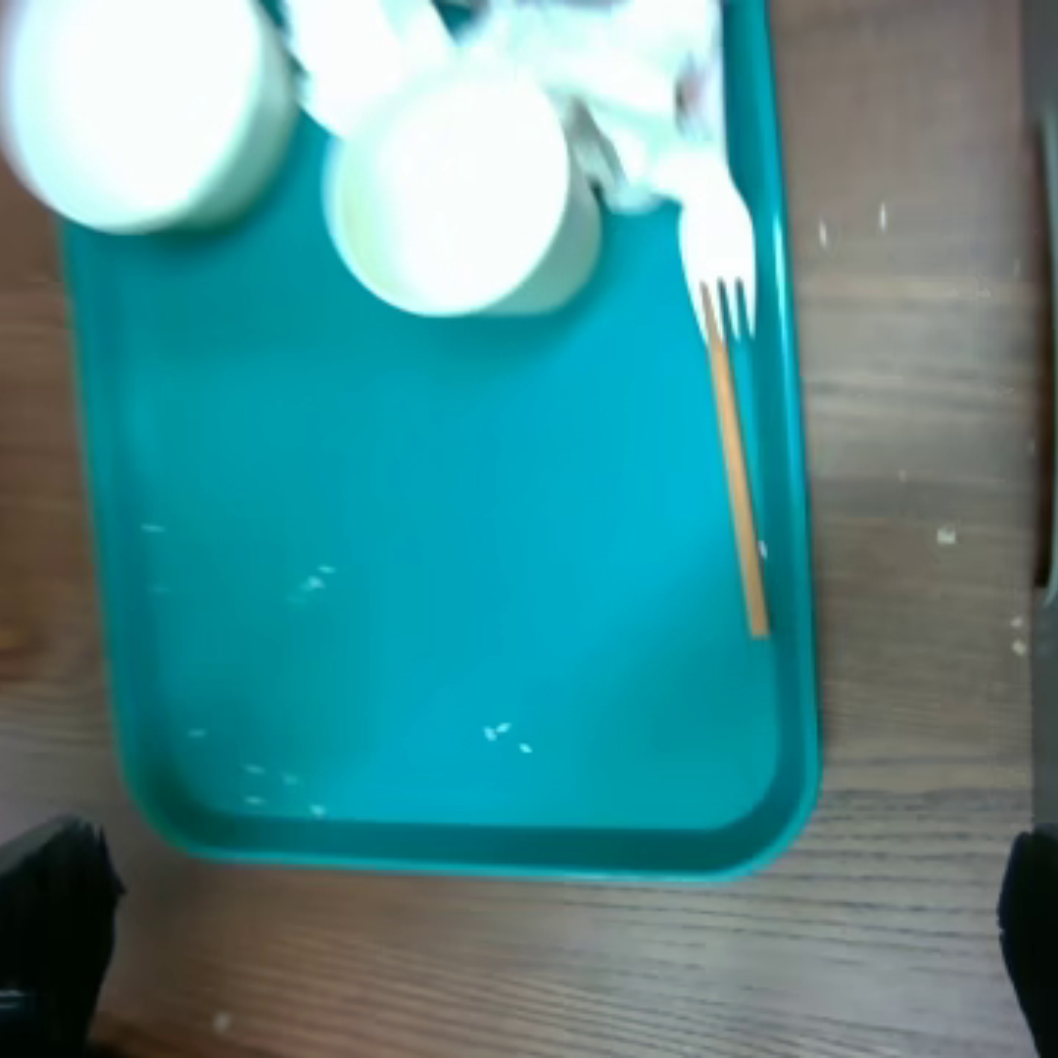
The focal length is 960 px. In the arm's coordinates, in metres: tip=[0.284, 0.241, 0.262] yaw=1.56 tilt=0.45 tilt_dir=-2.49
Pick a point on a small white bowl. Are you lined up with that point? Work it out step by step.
Small white bowl: pixel (142, 92)
Going straight down, the gripper lands at: (766, 572)
Error right in the picture ≈ -0.250 m
Error up in the picture ≈ 0.186 m
Picture right, in the arm's axes = (cos(yaw), sin(yaw)) = (cos(1.56), sin(1.56)) = (0.011, 1.000)
Picture up, in the arm's axes = (-sin(yaw), cos(yaw)) = (-1.000, 0.011)
Move = error right * picture right + error up * picture up = -0.250 * (0.011, 1.000) + 0.186 * (-1.000, 0.011) = (-0.189, -0.248) m
Goal = tip + move = (0.284, 0.241) + (-0.189, -0.248) = (0.095, -0.007) m
Length of the move = sqrt((-0.189)^2 + (-0.248)^2) = 0.312 m
Lined up (within 0.02 m)? 0.312 >= 0.02, so no
